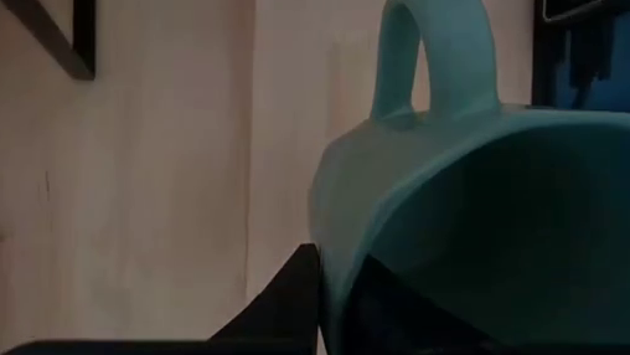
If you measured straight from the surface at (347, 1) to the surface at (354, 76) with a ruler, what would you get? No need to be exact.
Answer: About 5 cm, straight-line.
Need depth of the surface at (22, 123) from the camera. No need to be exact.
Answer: It's roughly 21 cm from the lens.
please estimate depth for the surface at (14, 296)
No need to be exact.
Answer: 20 cm, roughly.
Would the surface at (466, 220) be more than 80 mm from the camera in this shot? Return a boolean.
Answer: true
